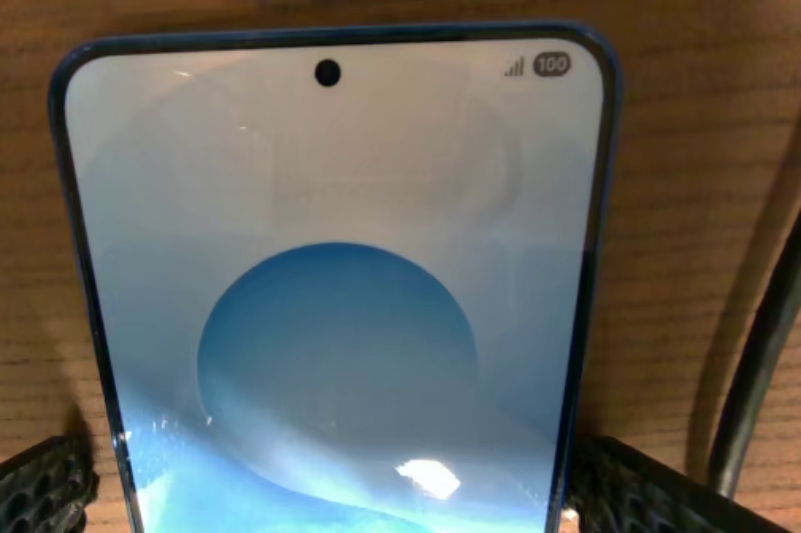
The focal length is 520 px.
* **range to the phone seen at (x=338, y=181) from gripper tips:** 2.1 inches
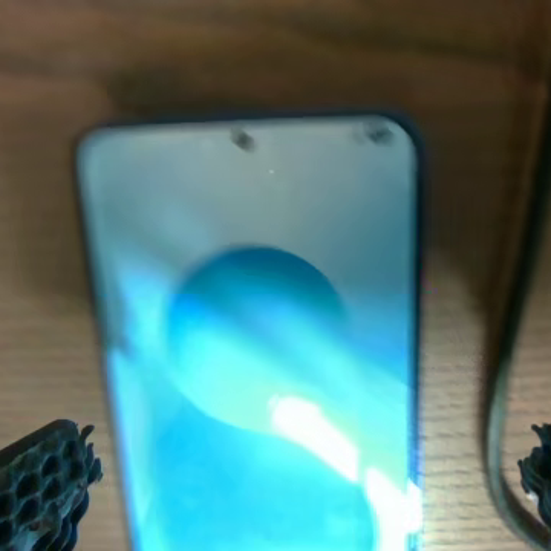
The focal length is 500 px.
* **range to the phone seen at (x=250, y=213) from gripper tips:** 2.0 inches
